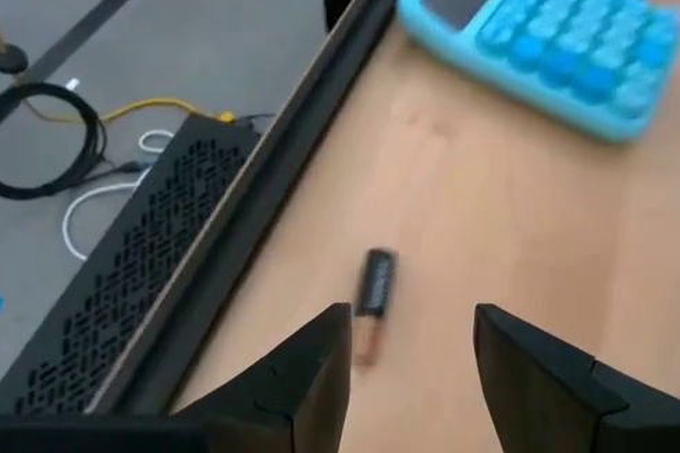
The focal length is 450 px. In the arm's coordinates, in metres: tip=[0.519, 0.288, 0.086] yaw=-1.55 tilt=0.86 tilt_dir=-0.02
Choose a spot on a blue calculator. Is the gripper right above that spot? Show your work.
Blue calculator: at (573, 47)
Going straight down, the gripper lands at: (394, 392)
Offset right in the picture ≈ 0.099 m
Offset up in the picture ≈ 0.178 m
Picture right, in the arm's axes = (cos(yaw), sin(yaw)) = (cos(-1.55), sin(-1.55)) = (0.021, -1.000)
Picture up, in the arm's axes = (-sin(yaw), cos(yaw)) = (1.000, 0.021)
Move = offset right × picture right + offset up × picture up = 0.099 × (0.021, -1.000) + 0.178 × (1.000, 0.021) = (0.180, -0.095) m
Target = tip + move = (0.519, 0.288) + (0.180, -0.095) = (0.699, 0.193) m
Distance to move = √(0.180² + (-0.095)²) = 0.204 m
Lined up (within 0.02 m)? 0.204 ≥ 0.02, so no
